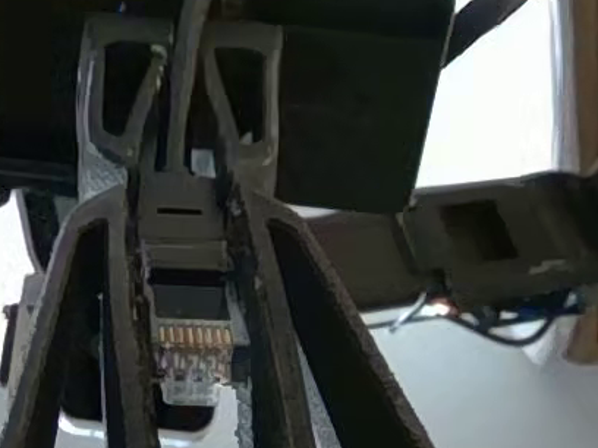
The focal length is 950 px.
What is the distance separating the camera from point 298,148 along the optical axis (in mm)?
212

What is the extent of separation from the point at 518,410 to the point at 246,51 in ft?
6.235

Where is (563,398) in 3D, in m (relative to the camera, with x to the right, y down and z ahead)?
(0.501, 0.343, 2.002)

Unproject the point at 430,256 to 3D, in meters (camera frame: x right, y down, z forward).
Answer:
(0.079, 0.021, 0.634)

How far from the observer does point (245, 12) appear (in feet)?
0.661

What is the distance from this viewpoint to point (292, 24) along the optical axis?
0.666 ft

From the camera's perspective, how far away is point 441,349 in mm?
2143

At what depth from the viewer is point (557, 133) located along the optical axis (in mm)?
1596

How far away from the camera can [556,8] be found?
1450 mm

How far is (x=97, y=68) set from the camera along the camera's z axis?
0.173m

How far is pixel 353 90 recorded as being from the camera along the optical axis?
209mm

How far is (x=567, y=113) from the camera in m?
1.571

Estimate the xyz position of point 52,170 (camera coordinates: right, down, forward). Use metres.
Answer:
(-0.055, -0.012, 0.209)
